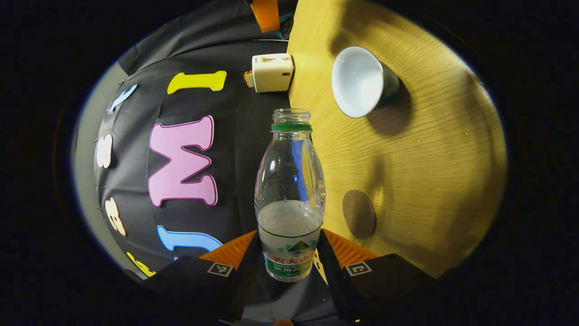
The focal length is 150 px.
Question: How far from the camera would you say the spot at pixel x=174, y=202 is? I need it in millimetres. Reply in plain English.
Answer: The spot at pixel x=174, y=202 appears at a camera distance of 380 millimetres.

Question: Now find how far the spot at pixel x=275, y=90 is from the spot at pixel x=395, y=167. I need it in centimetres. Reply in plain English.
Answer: The real-world distance between the spot at pixel x=395, y=167 and the spot at pixel x=275, y=90 is approximately 61.4 centimetres.

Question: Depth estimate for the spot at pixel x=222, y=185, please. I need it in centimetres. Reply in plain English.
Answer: From where the picture was taken, the spot at pixel x=222, y=185 is about 45.1 centimetres away.

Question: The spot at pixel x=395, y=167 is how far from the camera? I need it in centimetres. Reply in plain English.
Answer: The depth of the spot at pixel x=395, y=167 is 10.0 centimetres.

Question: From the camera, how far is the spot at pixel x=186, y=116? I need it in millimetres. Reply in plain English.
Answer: The distance from the camera to the spot at pixel x=186, y=116 is 442 millimetres.

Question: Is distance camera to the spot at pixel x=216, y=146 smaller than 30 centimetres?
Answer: no

